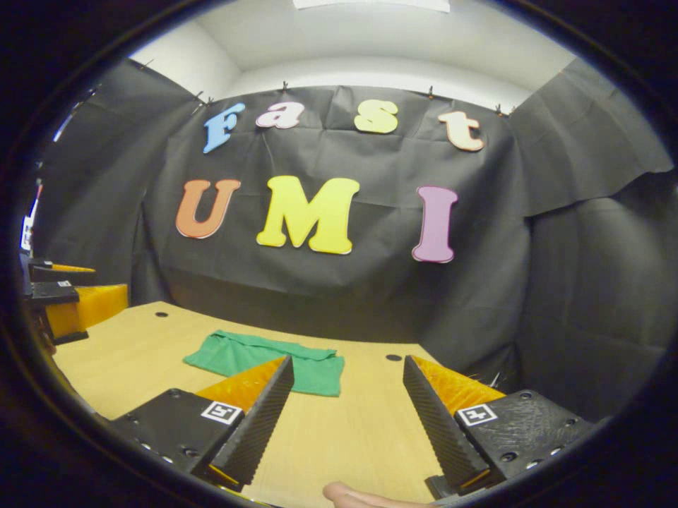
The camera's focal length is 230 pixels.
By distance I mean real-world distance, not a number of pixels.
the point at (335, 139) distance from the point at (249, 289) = 78.0 centimeters
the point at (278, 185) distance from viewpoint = 83.3 centimeters
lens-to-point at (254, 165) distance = 86.1 centimeters
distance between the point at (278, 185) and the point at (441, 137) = 76.7 centimeters
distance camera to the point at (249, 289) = 77.8 centimeters
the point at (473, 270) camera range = 74.4 centimeters
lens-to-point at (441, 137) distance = 84.4 centimeters
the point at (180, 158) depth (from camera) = 84.5 centimeters
